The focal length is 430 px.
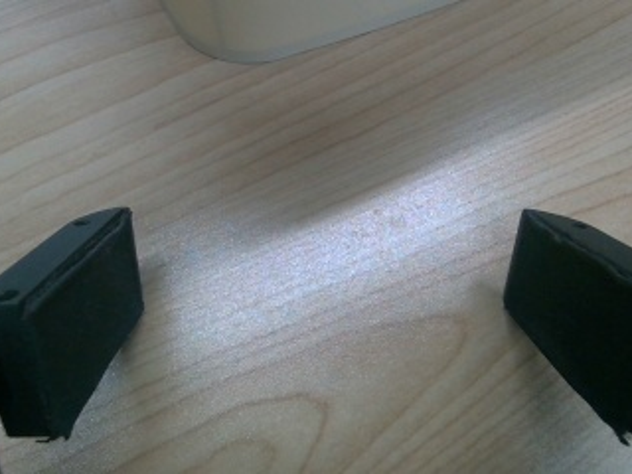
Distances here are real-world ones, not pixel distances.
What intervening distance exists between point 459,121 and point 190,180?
0.255 ft

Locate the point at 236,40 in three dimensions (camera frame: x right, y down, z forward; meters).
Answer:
(-0.024, -0.059, 0.127)

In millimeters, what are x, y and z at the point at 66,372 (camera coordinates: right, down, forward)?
(-39, 21, 65)

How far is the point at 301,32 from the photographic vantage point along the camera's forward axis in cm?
13.1

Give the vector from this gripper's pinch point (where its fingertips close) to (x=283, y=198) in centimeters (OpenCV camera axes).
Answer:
(-1.3, -1.2, 0.1)

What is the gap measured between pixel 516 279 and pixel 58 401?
0.293ft

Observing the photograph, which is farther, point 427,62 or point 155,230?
point 427,62

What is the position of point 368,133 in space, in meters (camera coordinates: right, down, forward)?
(0.015, -0.029, 0.122)

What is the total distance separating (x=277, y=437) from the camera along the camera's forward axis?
0.090 meters

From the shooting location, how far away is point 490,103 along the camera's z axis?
128 millimetres

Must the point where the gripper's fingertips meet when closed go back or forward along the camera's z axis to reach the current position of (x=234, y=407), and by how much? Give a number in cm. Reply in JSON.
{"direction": "back", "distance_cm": 2.0}

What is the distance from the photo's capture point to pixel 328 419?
0.300ft

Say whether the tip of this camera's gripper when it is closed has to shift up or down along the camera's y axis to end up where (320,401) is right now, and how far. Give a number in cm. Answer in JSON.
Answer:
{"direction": "down", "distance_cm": 3.4}

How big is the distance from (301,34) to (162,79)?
44mm

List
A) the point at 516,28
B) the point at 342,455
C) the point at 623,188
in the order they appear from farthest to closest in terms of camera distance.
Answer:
the point at 516,28 > the point at 623,188 > the point at 342,455

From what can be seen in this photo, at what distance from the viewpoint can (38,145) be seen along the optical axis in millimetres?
116

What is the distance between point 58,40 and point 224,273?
0.321 ft

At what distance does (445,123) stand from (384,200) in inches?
1.26

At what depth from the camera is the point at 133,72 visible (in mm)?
128

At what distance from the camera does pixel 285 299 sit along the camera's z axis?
10.2 centimetres

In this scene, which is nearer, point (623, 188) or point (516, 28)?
point (623, 188)

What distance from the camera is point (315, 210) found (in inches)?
4.39

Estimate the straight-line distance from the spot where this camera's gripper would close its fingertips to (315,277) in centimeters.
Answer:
1.2

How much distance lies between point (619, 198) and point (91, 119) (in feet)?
0.483

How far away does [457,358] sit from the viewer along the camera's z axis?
98 millimetres

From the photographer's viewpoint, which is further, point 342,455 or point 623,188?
point 623,188

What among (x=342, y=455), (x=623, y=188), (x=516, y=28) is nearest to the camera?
(x=342, y=455)
